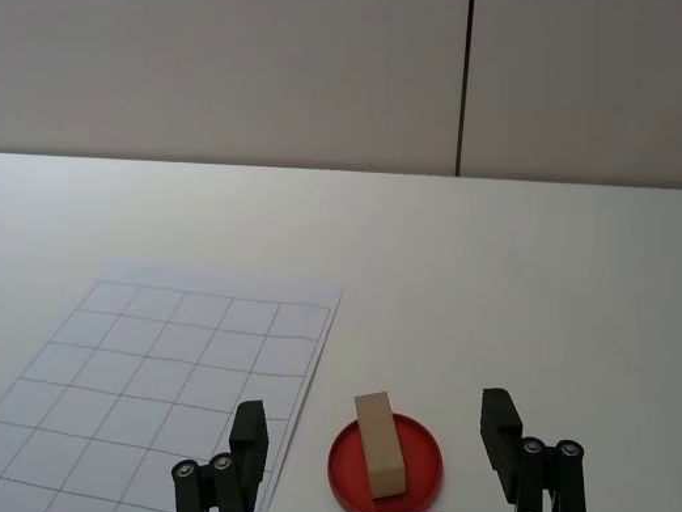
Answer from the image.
depth of the red disc
Report lengths in cm. -> 28.0
